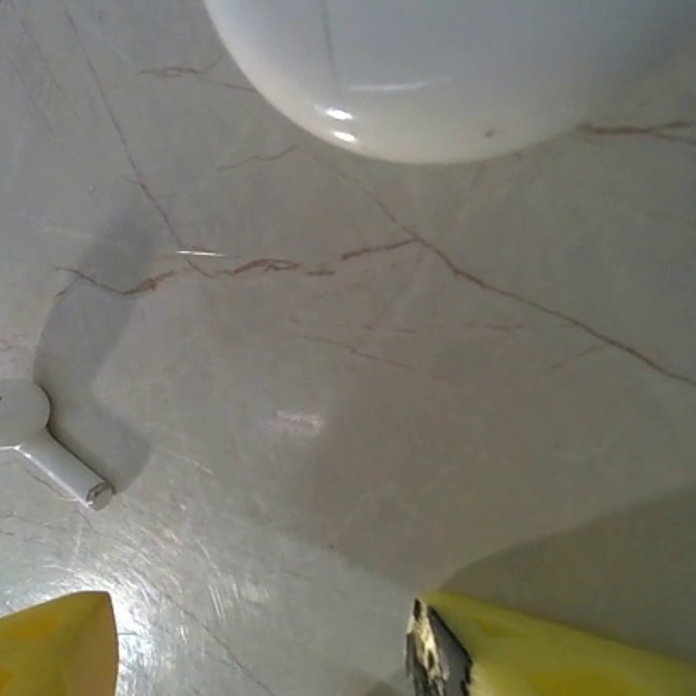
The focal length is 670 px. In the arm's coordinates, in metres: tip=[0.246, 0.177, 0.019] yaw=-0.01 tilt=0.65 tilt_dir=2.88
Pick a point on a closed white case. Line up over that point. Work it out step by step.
Closed white case: pixel (452, 51)
Where the gripper would land: (312, 584)
Offset right in the image ≈ 0.025 m
Offset up in the image ≈ 0.069 m
Image right, in the arm's axes = (cos(yaw), sin(yaw)) = (cos(-0.01), sin(-0.01)) = (1.000, -0.010)
Image up, in the arm's axes = (-sin(yaw), cos(yaw)) = (0.010, 1.000)
Move = offset right × image right + offset up × image up = 0.025 × (1.000, -0.010) + 0.069 × (0.010, 1.000) = (0.026, 0.069) m
New position = tip + move = (0.246, 0.177) + (0.026, 0.069) = (0.272, 0.246) m
Distance to move = √(0.026² + 0.069²) = 0.074 m
Lined up to begin with (within 0.02 m)? 0.074 ≥ 0.02, so no
